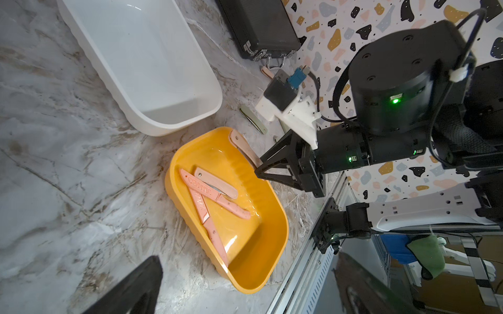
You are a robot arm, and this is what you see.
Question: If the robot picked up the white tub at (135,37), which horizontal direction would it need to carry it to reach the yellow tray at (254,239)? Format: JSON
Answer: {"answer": "right"}

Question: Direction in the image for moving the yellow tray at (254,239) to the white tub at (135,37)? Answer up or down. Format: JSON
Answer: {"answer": "up"}

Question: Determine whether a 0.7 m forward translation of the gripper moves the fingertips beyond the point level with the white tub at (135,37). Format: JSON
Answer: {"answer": true}

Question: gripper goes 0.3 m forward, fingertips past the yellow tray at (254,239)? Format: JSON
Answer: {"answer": true}

